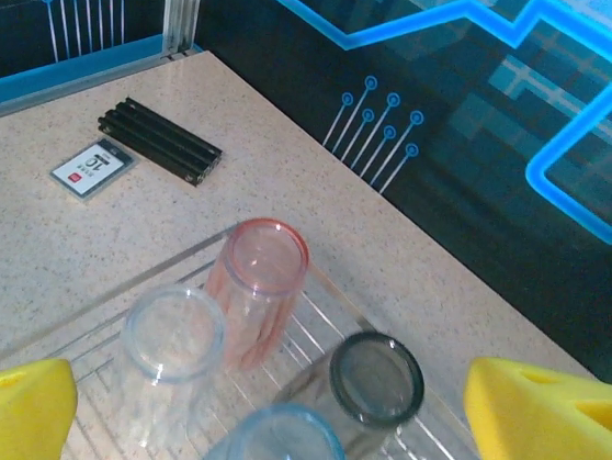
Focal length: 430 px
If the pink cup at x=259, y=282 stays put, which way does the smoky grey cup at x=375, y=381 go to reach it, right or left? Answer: left
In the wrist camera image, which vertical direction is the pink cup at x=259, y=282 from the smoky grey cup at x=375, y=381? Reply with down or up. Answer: up
